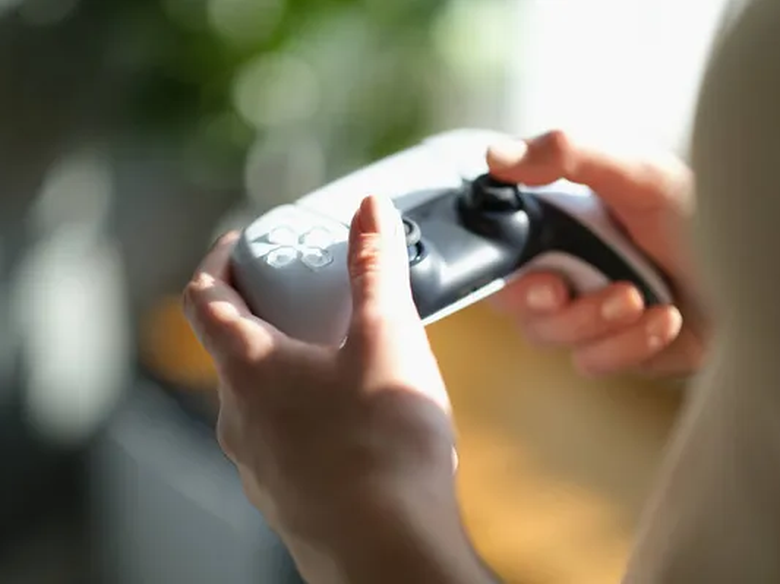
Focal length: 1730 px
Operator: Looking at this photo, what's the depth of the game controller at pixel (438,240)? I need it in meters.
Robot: 0.537
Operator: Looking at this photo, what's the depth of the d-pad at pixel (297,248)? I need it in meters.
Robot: 0.522
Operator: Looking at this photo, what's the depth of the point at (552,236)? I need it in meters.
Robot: 0.561
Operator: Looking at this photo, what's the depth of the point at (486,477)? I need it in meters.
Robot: 0.729
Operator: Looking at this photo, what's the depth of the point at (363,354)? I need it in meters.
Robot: 0.459
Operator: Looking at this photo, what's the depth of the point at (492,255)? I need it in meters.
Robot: 0.544
